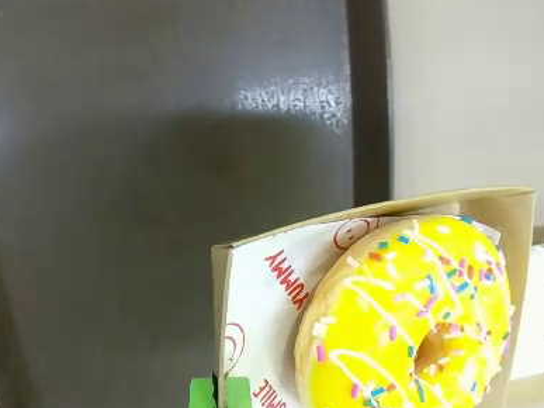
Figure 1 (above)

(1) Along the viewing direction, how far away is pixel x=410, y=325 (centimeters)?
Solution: 15.2 cm
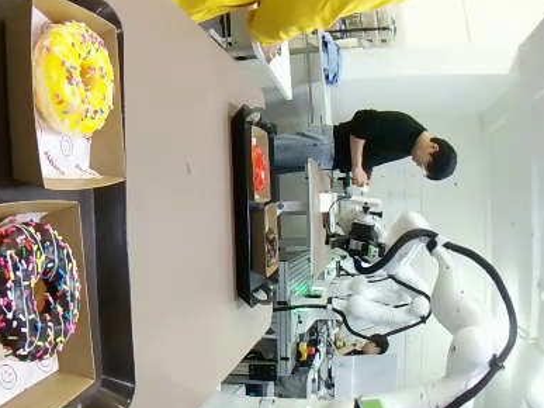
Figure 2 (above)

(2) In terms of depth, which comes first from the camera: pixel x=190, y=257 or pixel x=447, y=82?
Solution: pixel x=190, y=257
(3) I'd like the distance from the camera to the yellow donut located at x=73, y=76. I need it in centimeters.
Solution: 35.2 cm
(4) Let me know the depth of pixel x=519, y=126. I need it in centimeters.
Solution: 406.4 cm
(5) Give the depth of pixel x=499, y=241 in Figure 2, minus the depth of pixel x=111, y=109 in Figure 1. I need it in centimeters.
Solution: 420.2 cm
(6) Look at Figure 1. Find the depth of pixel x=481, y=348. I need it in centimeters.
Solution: 16.7 cm
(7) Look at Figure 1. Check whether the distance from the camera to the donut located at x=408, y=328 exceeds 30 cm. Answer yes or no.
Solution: no
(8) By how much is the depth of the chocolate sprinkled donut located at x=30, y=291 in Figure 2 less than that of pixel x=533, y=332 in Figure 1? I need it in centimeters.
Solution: 10.2 cm
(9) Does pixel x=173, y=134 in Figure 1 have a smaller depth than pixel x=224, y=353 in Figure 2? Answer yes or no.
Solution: yes
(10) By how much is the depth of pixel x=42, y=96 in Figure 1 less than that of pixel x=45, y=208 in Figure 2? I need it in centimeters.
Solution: 5.1 cm
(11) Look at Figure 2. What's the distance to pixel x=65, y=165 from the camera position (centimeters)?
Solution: 39.3 cm
